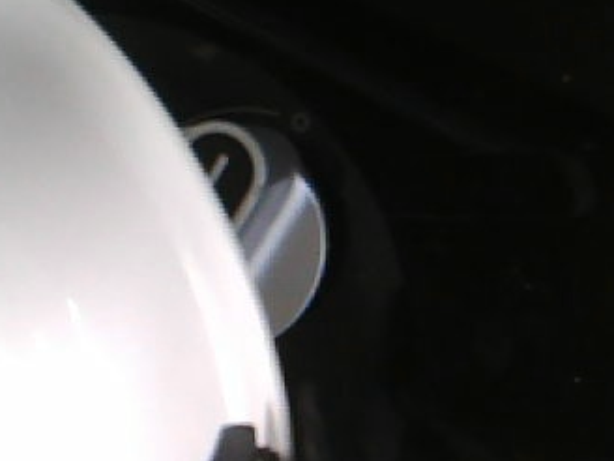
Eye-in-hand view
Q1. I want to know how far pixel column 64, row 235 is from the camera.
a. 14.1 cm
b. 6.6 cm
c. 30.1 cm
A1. a

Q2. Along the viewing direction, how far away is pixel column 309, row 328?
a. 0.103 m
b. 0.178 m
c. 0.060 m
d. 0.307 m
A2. b

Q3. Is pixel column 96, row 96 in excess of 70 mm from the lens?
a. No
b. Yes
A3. b

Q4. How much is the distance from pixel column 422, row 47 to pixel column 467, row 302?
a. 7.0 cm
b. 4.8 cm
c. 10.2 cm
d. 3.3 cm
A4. b

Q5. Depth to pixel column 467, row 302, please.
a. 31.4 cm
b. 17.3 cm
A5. b

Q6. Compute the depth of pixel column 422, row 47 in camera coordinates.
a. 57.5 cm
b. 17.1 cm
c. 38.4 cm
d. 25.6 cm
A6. b

